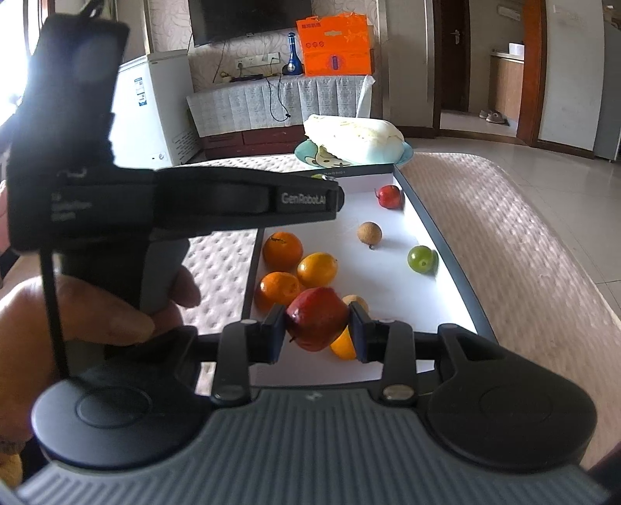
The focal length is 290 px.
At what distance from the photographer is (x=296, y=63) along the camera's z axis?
172.7cm

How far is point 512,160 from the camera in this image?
5.751 ft

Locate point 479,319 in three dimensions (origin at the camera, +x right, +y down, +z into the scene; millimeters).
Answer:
(121, 59, 181)

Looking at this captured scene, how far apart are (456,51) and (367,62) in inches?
79.13

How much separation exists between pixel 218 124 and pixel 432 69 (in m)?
1.590

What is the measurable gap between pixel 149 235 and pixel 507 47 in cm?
391.4

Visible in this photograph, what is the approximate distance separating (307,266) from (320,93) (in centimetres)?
161.8

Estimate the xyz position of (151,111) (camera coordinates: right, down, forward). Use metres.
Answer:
(-1.068, -0.833, 1.529)

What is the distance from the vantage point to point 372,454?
0.039 m

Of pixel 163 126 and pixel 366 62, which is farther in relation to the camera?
pixel 163 126

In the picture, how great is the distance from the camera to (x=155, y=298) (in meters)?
0.110

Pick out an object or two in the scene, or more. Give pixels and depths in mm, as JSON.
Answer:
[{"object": "dark red fruit", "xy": [316, 324], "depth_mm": 113}, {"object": "shallow white tray", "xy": [392, 295], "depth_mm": 256}, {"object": "green fruit", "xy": [421, 259], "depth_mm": 262}, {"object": "small red fruit", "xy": [389, 196], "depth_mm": 358}, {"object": "brown longan", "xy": [370, 232], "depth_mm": 304}]

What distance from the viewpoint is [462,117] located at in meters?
2.546

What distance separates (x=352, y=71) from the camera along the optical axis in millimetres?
1502

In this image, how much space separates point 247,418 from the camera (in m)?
0.047

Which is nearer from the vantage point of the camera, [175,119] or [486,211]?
[486,211]

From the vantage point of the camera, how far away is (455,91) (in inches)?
108.56
